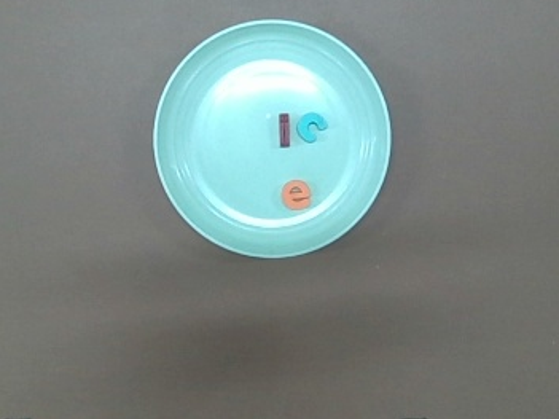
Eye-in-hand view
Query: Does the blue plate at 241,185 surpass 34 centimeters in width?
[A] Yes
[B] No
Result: B
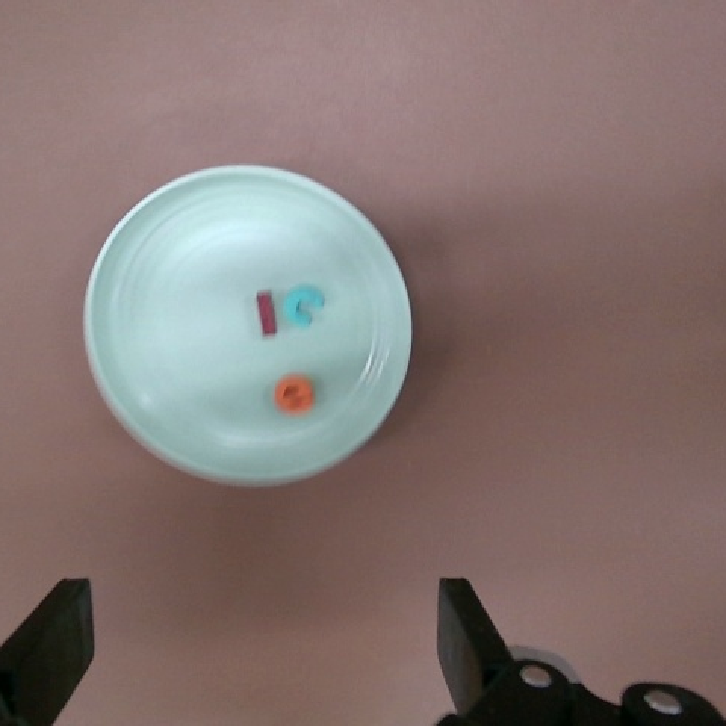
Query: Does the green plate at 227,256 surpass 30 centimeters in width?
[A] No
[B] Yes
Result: A
